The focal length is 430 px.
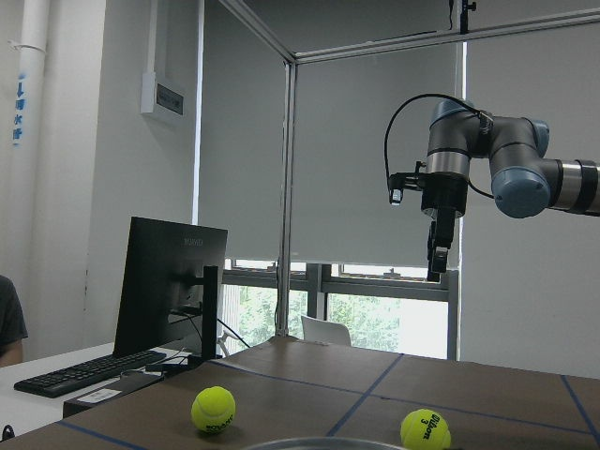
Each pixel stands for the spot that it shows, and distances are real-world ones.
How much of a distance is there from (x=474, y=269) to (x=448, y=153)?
173.7 centimetres

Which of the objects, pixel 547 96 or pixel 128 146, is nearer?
pixel 547 96

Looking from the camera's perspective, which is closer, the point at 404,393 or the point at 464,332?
the point at 404,393

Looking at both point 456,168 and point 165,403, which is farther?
point 165,403

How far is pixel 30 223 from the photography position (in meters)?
2.311

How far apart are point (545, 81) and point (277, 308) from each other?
6.122 ft

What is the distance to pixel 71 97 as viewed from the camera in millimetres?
2317

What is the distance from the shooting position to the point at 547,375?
1.077 meters

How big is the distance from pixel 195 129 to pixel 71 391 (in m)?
2.227

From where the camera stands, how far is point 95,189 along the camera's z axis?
224.6cm

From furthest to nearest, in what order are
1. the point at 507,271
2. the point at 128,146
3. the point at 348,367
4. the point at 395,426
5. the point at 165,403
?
the point at 128,146 > the point at 507,271 > the point at 348,367 > the point at 165,403 > the point at 395,426

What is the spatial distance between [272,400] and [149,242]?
0.472m

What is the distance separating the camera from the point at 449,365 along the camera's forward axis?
1.148 meters

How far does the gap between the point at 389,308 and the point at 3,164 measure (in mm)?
2337

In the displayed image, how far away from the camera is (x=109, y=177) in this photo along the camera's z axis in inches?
91.76

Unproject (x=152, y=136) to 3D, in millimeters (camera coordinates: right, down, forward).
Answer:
(-895, -547, 2636)

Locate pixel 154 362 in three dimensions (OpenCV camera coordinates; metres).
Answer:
(-0.460, 0.428, 1.372)

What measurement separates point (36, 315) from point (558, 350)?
263.7 centimetres

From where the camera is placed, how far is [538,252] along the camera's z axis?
2.148 meters

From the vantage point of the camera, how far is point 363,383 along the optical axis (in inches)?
37.42

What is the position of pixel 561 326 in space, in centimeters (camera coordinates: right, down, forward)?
(124.8, 47.9, 207.6)

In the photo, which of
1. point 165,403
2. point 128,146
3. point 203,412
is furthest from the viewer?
point 128,146

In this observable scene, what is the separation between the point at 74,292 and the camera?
2216 millimetres
